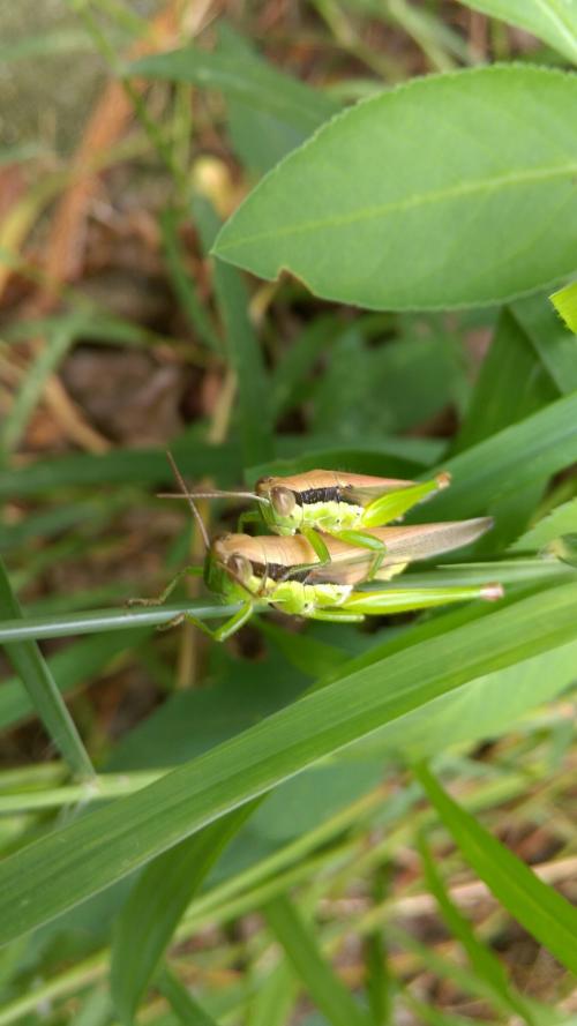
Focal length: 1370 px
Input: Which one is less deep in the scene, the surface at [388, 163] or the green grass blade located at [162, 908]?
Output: the surface at [388, 163]
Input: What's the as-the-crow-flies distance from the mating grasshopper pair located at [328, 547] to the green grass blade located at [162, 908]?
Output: 48 mm
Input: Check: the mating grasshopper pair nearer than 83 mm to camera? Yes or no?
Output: no
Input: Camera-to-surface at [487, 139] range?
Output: 134 mm
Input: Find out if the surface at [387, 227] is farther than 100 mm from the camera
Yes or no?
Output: yes
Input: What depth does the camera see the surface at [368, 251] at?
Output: 137 mm
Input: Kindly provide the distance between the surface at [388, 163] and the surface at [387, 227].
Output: 6 mm
